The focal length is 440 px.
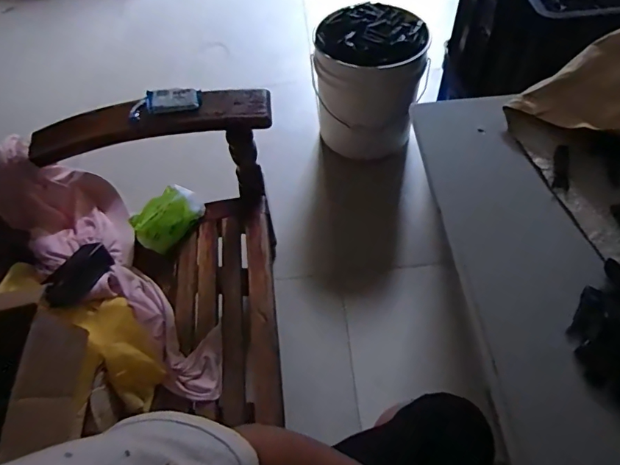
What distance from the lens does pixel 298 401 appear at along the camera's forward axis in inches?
36.65

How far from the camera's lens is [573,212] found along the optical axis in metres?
0.54

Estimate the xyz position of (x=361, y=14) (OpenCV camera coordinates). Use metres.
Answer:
(0.122, -0.517, 1.044)

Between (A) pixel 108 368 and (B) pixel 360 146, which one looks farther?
(B) pixel 360 146

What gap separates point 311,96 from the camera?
1431 mm

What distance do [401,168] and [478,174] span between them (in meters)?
0.56

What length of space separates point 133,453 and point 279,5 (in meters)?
1.69

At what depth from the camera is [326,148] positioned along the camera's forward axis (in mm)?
1211

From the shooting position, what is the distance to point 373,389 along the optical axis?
90.3 centimetres

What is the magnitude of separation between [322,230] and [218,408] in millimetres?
584

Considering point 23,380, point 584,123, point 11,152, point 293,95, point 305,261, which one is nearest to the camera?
point 23,380

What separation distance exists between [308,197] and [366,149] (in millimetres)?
200

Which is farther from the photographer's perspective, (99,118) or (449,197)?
(99,118)

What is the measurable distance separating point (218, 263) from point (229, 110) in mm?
274

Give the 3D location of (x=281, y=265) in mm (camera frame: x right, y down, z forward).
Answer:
(-72, 84, 1103)

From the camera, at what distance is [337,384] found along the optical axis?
93.2 cm

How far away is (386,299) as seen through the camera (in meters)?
0.99

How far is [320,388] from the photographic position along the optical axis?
93.7cm

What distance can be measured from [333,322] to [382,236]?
0.894ft

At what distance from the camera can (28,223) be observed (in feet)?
2.67

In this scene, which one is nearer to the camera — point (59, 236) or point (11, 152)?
point (11, 152)

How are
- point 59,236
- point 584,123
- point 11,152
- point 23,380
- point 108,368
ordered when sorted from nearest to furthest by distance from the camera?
point 23,380 → point 584,123 → point 108,368 → point 11,152 → point 59,236

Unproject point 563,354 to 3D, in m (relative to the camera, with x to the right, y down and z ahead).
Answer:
(0.261, 0.125, 0.454)
